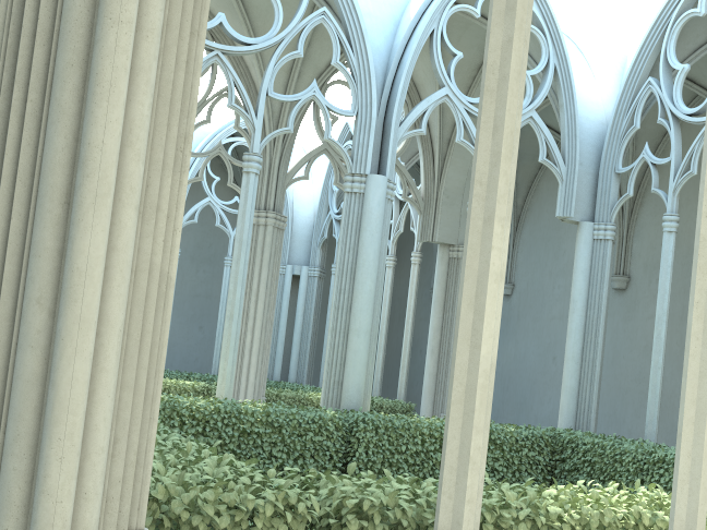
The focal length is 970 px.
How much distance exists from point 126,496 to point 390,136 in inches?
400

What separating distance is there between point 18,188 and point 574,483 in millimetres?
10617

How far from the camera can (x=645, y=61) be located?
1419cm

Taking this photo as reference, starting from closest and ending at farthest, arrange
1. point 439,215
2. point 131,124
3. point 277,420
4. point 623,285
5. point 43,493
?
point 43,493, point 131,124, point 277,420, point 439,215, point 623,285

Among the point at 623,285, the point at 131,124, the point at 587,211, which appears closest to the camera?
the point at 131,124

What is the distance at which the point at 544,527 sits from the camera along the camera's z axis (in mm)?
4618

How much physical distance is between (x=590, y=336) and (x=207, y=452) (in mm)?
10158

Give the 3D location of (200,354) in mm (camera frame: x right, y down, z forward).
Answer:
(-4638, 2746, 29718)

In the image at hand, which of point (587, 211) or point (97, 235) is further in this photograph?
point (587, 211)

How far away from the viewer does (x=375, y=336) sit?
13.1 metres

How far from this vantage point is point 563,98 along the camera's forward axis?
14453 millimetres

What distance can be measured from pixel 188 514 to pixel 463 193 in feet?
50.1

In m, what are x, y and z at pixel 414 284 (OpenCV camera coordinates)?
(1.28, 0.40, 20.38)

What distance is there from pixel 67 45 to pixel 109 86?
22 cm

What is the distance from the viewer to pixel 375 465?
468 inches

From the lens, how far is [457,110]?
13758mm

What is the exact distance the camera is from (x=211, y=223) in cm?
3009

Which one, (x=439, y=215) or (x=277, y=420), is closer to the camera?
(x=277, y=420)

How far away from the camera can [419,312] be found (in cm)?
2932

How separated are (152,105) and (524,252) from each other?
70.4 feet

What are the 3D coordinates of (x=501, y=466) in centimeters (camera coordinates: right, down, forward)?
(197, 269, 1271)

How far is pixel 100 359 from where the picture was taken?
3311mm

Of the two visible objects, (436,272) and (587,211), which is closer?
(587,211)
